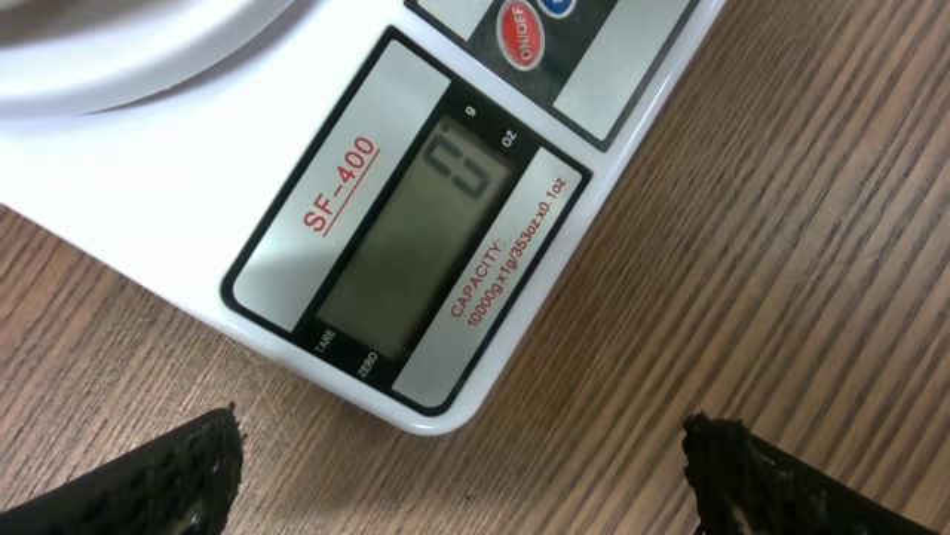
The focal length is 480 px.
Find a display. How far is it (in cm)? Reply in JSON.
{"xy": [397, 277], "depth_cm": 10.6}
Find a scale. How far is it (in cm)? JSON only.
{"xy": [348, 195], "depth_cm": 10.2}
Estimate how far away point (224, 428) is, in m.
0.09
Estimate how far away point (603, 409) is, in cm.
13.1
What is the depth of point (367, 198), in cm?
10.3
